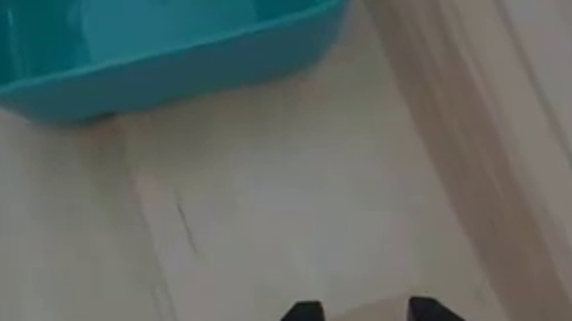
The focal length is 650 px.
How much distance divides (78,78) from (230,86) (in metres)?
0.064

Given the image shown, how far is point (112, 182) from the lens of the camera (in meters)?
0.256

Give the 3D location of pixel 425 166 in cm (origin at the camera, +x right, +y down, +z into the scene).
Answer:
(5.3, 0.3, 24.9)

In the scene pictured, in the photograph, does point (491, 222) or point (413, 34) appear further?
point (413, 34)

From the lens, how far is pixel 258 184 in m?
0.252

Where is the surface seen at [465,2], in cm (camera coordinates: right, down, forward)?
(7.2, -6.3, 26.6)

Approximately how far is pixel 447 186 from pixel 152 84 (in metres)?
0.115

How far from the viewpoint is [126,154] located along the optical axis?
0.259 meters

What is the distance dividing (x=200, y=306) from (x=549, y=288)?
0.423 feet

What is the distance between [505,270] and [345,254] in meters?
0.059

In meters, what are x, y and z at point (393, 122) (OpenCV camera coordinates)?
(0.042, -0.014, 0.255)

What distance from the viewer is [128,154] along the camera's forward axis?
259 millimetres

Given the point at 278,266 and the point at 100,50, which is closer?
the point at 278,266

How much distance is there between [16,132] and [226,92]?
0.285 feet

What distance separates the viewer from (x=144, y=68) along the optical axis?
211 millimetres

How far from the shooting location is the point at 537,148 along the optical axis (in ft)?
0.813

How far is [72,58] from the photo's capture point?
0.879 ft

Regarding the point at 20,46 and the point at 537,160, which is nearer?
the point at 537,160

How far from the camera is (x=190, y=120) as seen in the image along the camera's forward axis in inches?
10.26

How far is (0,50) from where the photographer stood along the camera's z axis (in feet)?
0.861
